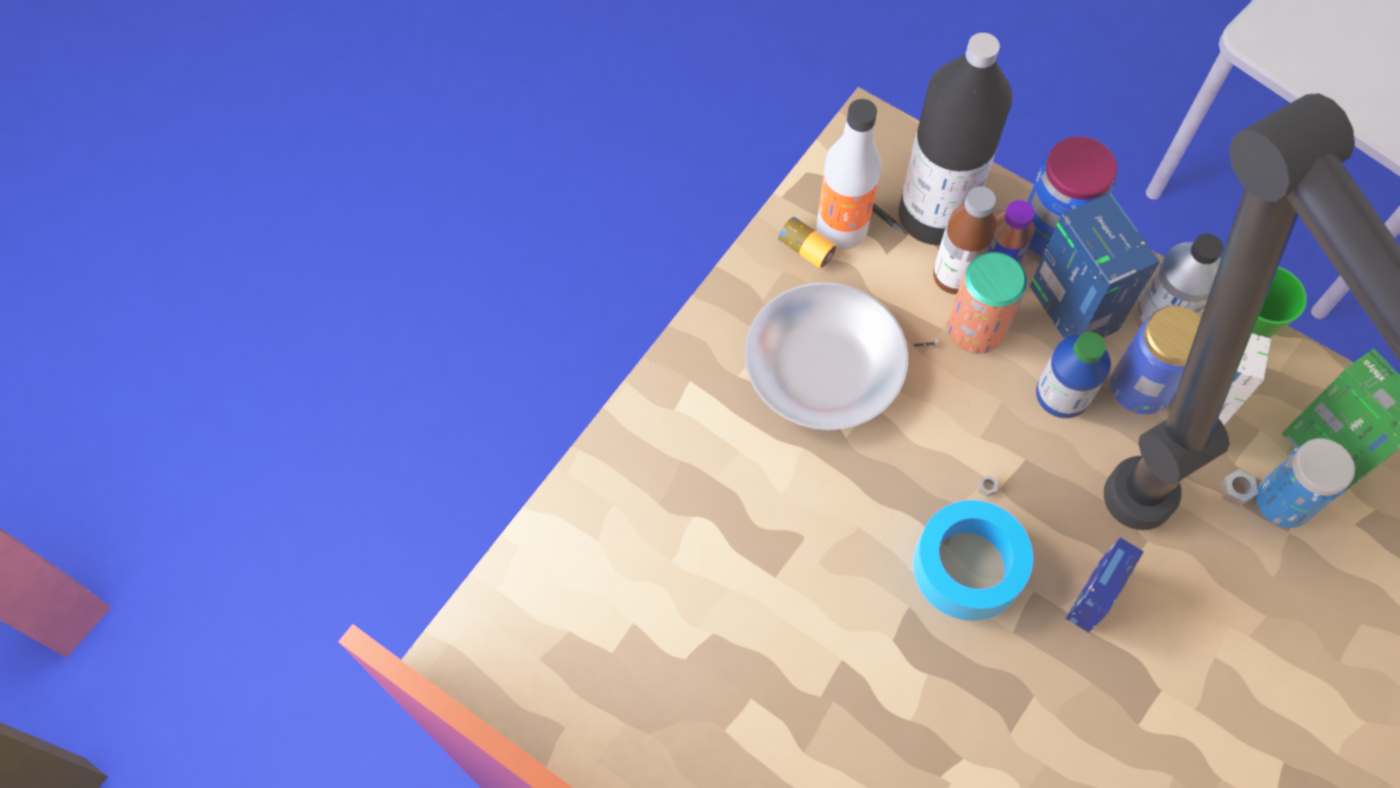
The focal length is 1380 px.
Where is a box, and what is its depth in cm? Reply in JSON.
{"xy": [1356, 414], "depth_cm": 139.2}
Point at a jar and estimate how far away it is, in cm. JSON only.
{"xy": [1305, 483], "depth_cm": 138.4}
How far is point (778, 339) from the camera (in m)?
1.561
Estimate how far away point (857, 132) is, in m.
1.432
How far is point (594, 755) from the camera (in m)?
1.380
